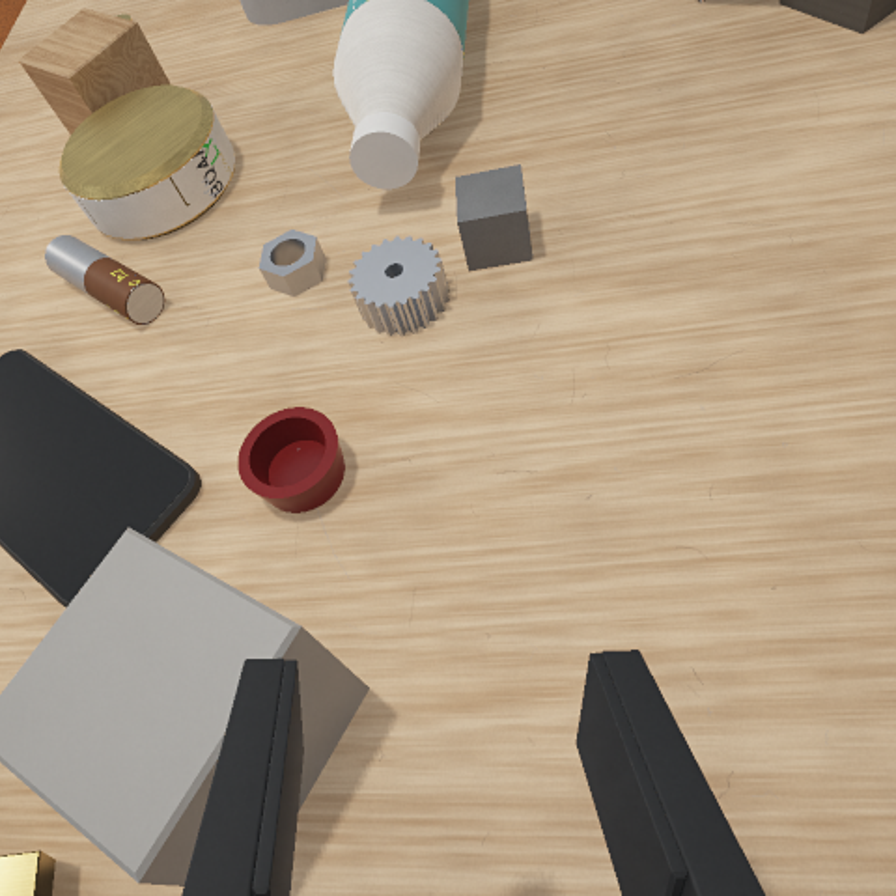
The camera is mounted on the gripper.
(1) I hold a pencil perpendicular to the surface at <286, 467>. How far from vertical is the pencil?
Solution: about 0°
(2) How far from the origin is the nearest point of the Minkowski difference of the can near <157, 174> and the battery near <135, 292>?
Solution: about 12 millimetres
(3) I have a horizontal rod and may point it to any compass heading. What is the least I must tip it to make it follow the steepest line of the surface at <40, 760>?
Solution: about 0°
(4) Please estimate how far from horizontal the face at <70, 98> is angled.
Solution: about 90°
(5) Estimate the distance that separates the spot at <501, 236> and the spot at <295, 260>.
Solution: about 102 millimetres
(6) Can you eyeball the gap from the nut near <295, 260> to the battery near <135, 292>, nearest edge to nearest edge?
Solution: about 50 millimetres
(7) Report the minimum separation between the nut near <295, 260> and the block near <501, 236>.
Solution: about 66 millimetres
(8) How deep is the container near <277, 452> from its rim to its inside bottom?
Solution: about 13 millimetres
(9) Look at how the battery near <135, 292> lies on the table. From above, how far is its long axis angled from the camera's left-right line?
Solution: about 38°
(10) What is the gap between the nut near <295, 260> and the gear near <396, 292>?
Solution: about 23 millimetres
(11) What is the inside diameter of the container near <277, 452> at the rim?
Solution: about 30 millimetres
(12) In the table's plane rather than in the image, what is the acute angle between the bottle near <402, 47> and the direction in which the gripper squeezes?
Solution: about 83°
